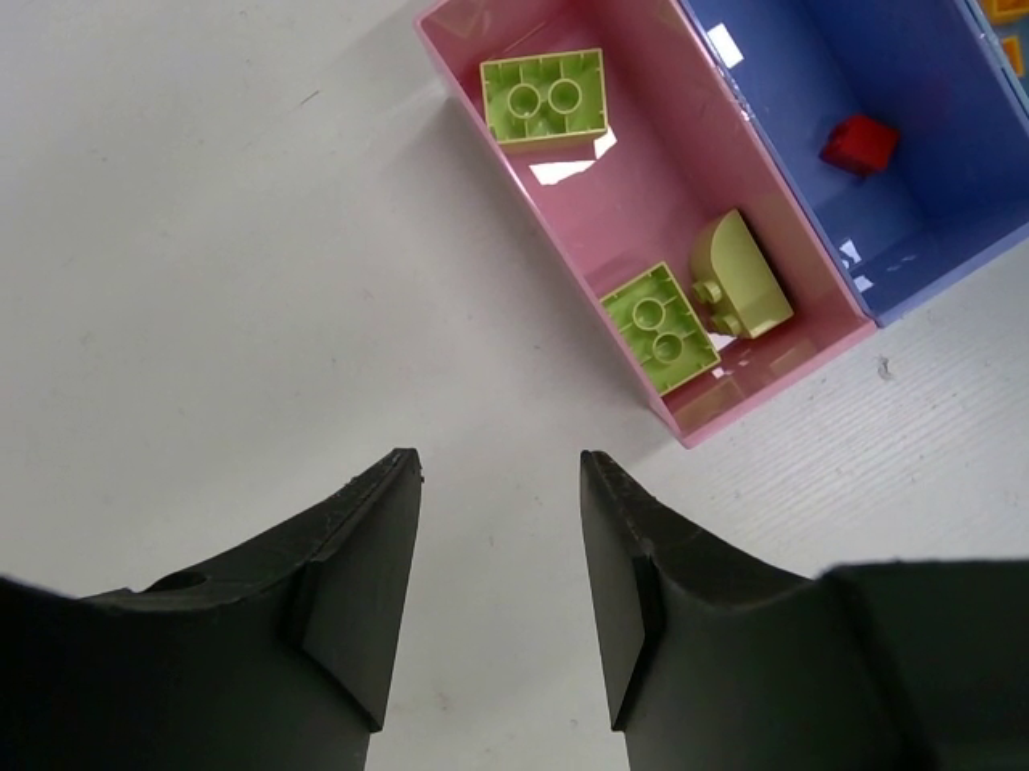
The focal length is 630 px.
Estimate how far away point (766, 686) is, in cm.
4.5
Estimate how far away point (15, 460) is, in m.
0.295
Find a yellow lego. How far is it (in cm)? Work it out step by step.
Location: (733, 280)
Edge pixels: (704, 229), (762, 334)
Span in the image = sqrt((762 - 704)**2 + (334 - 229)**2) = 120 px
True span ~ 4.7 cm
Distance = focal length * true span / span in the image = 630 * 4.7 / 120 = 24.7 cm
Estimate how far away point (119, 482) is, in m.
0.295
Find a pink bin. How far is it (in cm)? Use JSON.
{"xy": [623, 201], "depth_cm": 26.9}
